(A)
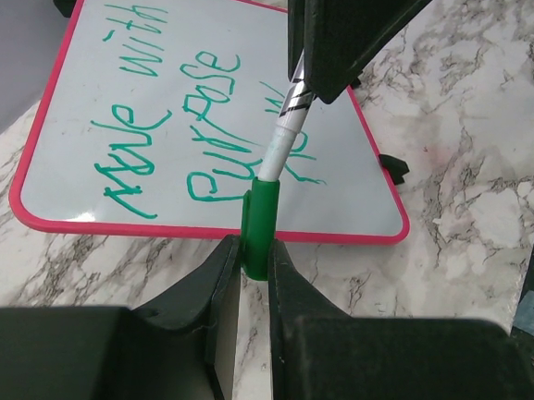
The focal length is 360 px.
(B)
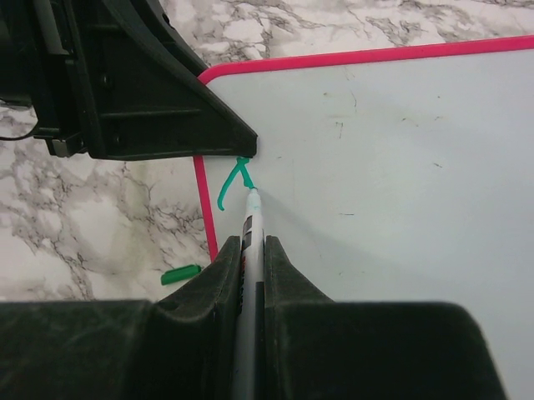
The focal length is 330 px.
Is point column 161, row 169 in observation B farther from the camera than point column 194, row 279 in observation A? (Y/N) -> Y
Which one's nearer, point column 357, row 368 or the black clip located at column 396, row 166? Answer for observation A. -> point column 357, row 368
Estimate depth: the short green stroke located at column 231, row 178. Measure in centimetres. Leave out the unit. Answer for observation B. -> 19.2
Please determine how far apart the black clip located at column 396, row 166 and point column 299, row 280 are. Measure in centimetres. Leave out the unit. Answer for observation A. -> 25.6
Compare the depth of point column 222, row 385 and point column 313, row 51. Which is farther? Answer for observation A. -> point column 313, row 51
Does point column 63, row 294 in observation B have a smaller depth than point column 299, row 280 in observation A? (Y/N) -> N
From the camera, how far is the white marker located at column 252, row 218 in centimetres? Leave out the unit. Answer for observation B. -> 15.4
